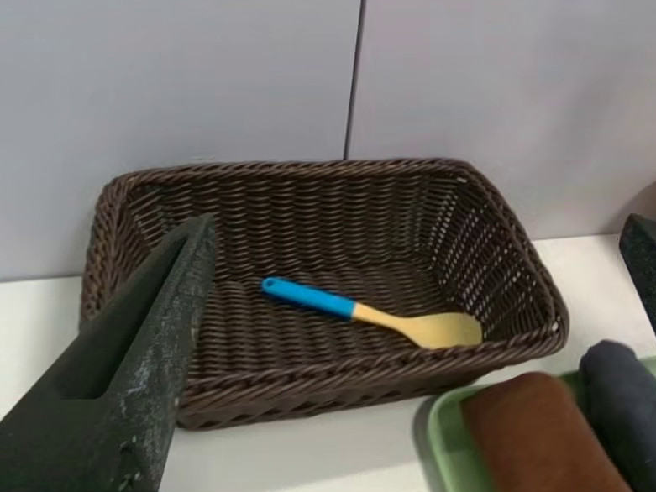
Input: Which is the closer of the two, the spot at (291, 203) or the spot at (16, 105)? Reply in plain English.
Output: I'd say the spot at (16, 105).
Input: Of the spot at (328, 129) and the spot at (180, 454), which sits deeper in the scene? Reply in plain English.
Output: the spot at (328, 129)
Input: From where this photo was taken, how far away is the spot at (506, 14) in centimeters? Reply in plain English.
Output: The depth is 38.2 centimeters.
Input: Taking depth into account, what's the distance between the spot at (291, 203) and the spot at (16, 105) in centimeters? Reply in plain English.
Output: ~19.8 centimeters
Input: Along the viewing direction, how far away is the spot at (356, 138) in centimeters? Reply in plain English.
Output: I'd estimate 43.3 centimeters.
Input: From where this photo was taken, how far away is the spot at (484, 336) in centimeters? Reply in plain English.
Output: Approximately 42.2 centimeters.
